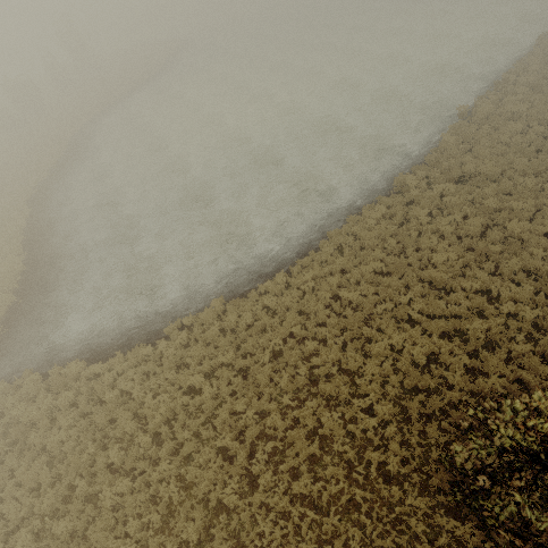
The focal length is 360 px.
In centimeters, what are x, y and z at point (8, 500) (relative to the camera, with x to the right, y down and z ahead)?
(-837, 713, 1153)

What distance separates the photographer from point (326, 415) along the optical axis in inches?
436

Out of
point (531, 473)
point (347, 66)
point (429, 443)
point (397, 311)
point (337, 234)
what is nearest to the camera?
point (531, 473)

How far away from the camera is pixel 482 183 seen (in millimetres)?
16010

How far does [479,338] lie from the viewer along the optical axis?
38.6 feet

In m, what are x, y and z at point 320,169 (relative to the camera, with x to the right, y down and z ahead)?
(2.75, -6.23, 21.40)

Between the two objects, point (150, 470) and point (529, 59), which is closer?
point (150, 470)

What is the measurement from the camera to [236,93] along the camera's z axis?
113ft

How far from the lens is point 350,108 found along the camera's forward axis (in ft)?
85.9

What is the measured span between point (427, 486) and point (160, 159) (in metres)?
26.5

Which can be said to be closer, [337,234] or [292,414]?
[292,414]

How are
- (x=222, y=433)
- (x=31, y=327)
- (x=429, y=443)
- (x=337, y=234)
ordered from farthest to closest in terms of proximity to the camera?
1. (x=31, y=327)
2. (x=337, y=234)
3. (x=222, y=433)
4. (x=429, y=443)

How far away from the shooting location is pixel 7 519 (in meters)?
11.1

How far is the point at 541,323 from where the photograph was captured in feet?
37.6

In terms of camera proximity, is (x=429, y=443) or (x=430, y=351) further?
(x=430, y=351)

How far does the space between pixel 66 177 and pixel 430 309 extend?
1164 inches

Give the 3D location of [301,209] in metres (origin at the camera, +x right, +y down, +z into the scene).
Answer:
(1.43, -3.45, 19.09)

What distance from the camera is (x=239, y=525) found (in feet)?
32.4

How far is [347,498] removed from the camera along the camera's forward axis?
9.64 metres

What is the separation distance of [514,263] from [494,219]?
9.69 feet

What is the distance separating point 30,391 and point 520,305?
713 inches

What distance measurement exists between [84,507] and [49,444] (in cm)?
288

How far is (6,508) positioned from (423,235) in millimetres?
17225
